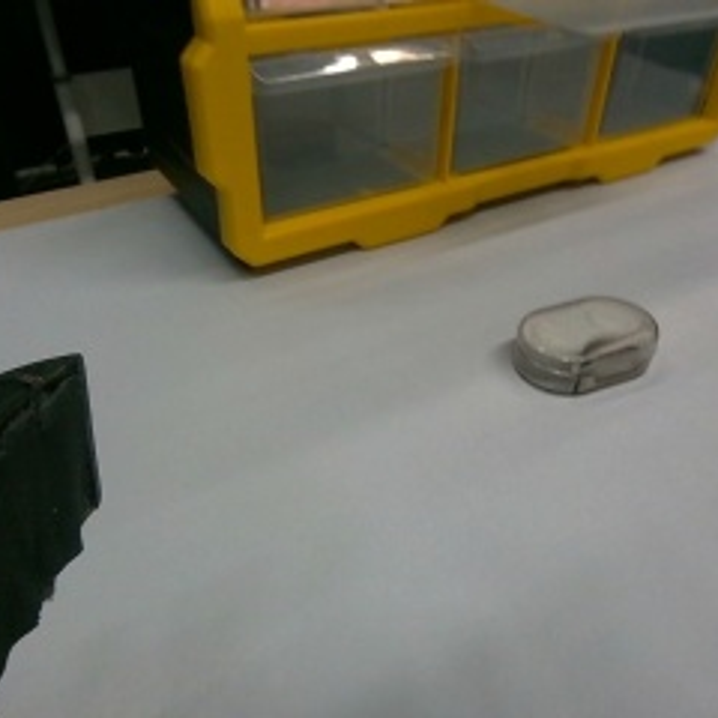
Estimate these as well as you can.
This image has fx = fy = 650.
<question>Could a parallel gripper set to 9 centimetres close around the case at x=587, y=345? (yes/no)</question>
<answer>Yes.</answer>
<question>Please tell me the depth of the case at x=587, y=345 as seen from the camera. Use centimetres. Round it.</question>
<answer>~27 centimetres.</answer>
